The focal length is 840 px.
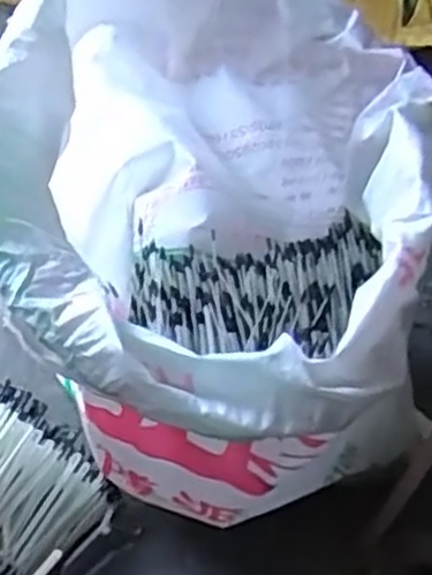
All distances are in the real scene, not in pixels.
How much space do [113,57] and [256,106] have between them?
15.4 cm

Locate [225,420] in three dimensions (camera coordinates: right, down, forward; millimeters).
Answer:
(5, 85, 537)

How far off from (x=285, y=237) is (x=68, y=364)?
652mm

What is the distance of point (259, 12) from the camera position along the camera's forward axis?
0.728m

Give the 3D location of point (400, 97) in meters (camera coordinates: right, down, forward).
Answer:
(0.145, -0.150, 0.675)

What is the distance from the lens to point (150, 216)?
1071mm

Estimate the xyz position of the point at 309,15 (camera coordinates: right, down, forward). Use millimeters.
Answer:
(75, -221, 690)

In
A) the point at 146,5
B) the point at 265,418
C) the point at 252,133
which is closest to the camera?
the point at 265,418

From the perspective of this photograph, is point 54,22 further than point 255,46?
No

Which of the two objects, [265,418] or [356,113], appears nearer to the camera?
[265,418]

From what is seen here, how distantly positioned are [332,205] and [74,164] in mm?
335

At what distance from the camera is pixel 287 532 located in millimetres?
966

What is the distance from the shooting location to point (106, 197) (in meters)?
1.018

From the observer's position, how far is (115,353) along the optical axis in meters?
0.519

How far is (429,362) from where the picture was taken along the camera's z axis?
128.6 centimetres

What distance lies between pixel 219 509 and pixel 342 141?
1.324 feet

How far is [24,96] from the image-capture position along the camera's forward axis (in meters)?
0.570

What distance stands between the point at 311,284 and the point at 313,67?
0.389 meters

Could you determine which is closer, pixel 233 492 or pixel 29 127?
pixel 29 127

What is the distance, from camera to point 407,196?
24.53 inches

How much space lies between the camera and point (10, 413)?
0.931 meters

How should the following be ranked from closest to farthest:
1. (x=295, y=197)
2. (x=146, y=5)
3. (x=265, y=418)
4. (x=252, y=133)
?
1. (x=265, y=418)
2. (x=146, y=5)
3. (x=252, y=133)
4. (x=295, y=197)

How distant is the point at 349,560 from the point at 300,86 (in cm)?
52.0
